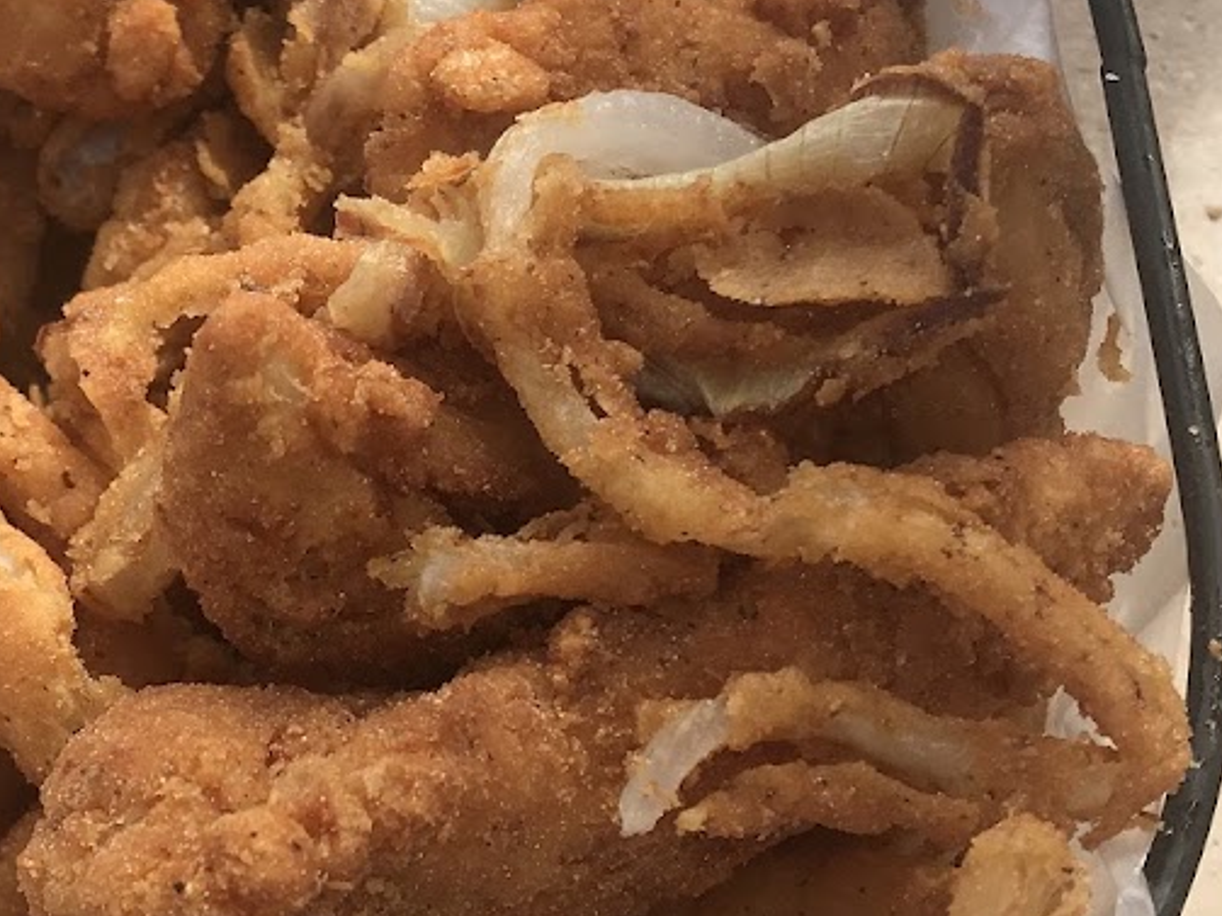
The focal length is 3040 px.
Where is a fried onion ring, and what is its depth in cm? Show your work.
Position in the image: (873, 742)
Edges: (652, 737), (1106, 766)
Apparent size = √((1106 - 652)² + (766 - 737)²) = 455 px
Real size ≈ 5.2 cm
Depth = focal length · real size / apparent size = 3040 · 5.2 / 455 = 34.7 cm
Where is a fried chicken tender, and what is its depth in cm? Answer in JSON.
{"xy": [450, 798], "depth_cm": 34.5}
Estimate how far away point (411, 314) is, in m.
0.366
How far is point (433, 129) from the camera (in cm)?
39.3
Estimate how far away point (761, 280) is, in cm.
36.4
